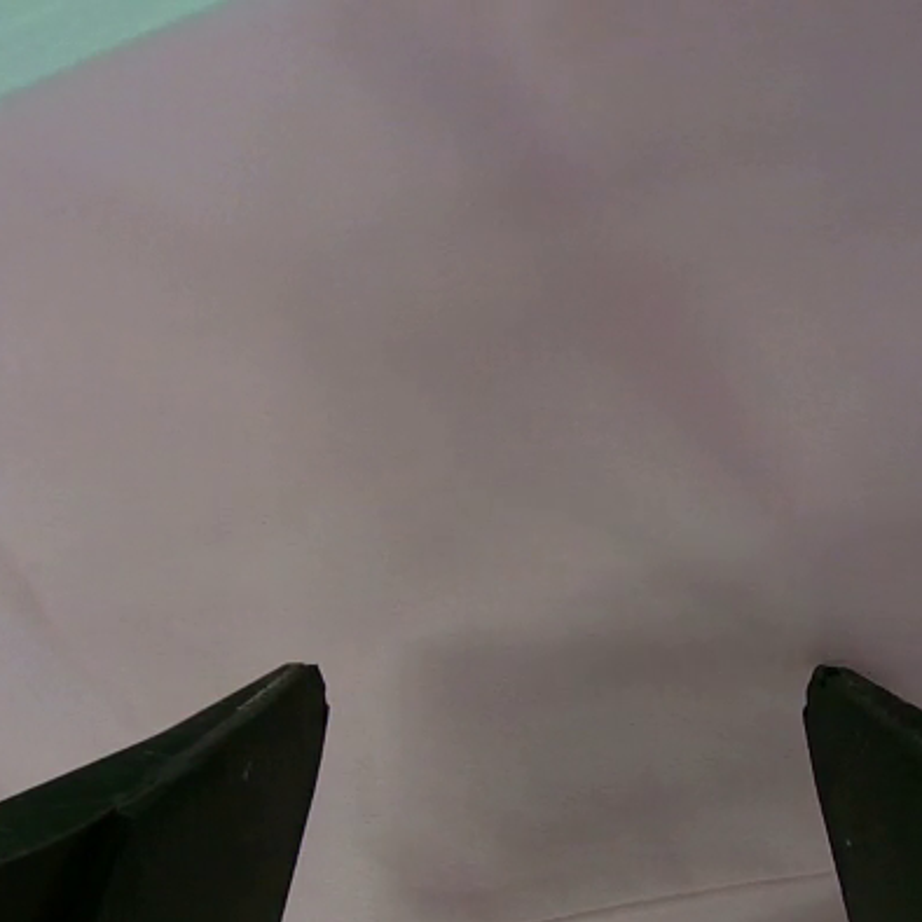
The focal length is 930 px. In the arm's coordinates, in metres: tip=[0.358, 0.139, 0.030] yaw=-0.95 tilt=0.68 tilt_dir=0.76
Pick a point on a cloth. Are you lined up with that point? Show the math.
Cloth: at (565, 373)
Going straight down, the gripper lands at: (579, 640)
Gap right in the image ≈ -0.003 m
Gap up in the image ≈ 0.050 m
Image right, in the arm's axes = (cos(yaw), sin(yaw)) = (cos(-0.95), sin(-0.95)) = (0.582, -0.813)
Image up, in the arm's axes = (-sin(yaw), cos(yaw)) = (0.813, 0.582)
Move = gap right × image right + gap up × image up = -0.003 × (0.582, -0.813) + 0.050 × (0.813, 0.582) = (0.039, 0.032) m
Goal = tip + move = (0.358, 0.139) + (0.039, 0.032) = (0.397, 0.171) m
Length of the move = √(0.039² + 0.032²) = 0.050 m
Lined up (within 0.02 m)? 0.050 ≥ 0.02, so no
